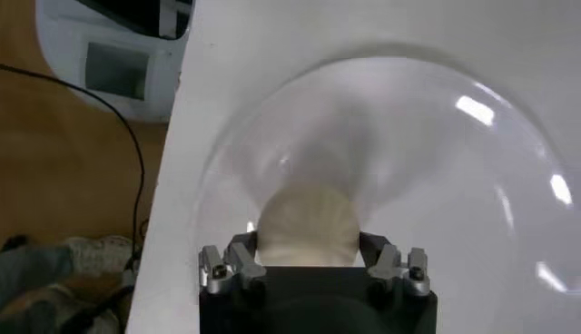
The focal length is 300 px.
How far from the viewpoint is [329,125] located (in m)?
0.256

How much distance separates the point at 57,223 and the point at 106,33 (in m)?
0.704

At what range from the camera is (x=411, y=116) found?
252mm

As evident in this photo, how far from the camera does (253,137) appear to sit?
0.812 feet

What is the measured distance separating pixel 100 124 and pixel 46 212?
1.212 ft

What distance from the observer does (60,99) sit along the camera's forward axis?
1023 mm

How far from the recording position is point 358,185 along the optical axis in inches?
10.33

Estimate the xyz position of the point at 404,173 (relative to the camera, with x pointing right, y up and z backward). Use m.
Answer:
(0.097, -0.005, -0.261)

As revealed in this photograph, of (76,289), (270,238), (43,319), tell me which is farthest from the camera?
(76,289)

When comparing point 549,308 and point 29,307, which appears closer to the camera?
point 549,308

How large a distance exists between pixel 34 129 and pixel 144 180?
1.421 feet

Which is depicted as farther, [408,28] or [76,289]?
[76,289]

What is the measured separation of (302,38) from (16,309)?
3.972 ft

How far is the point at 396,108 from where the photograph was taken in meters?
0.252

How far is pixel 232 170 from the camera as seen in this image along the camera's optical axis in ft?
0.823

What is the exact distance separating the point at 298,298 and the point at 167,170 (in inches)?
7.38

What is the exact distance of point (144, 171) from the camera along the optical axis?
101.9 centimetres

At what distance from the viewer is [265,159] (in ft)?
0.840

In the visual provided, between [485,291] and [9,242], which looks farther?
[9,242]

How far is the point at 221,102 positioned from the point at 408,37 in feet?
0.574

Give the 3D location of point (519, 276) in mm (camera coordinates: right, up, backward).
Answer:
(198, -95, -259)

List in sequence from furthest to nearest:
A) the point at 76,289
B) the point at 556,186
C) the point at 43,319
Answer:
the point at 76,289 → the point at 43,319 → the point at 556,186

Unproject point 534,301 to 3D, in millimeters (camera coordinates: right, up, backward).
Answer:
(209, -116, -257)
